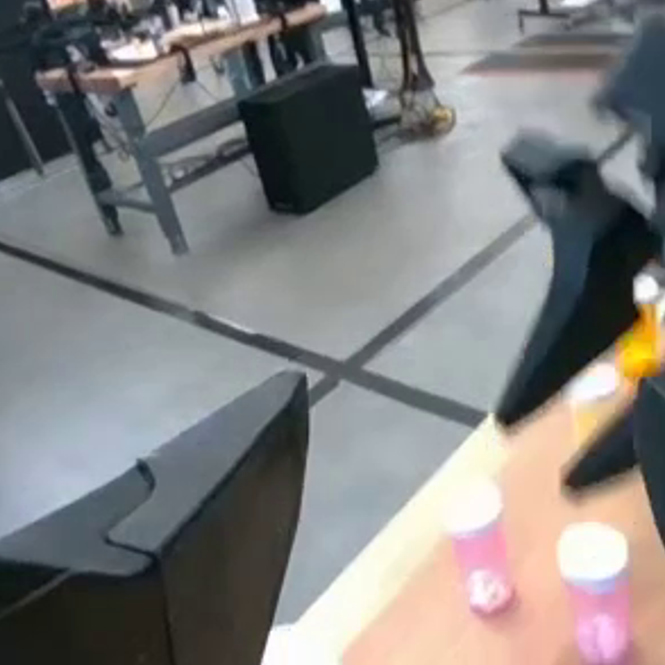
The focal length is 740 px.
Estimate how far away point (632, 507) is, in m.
0.373
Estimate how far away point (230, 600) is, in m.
0.073
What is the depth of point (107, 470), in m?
2.045
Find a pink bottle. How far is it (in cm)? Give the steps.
Pixel: (588, 545)
Edge pixels: (569, 598), (626, 595)
Size in pixels = √((626 - 569)² + (598 - 595)²) = 57 px
Physical size ≈ 2.2 cm
Distance from the camera = focal length × physical size / size in pixels = 740 × 2.2 / 57 = 28.6 cm
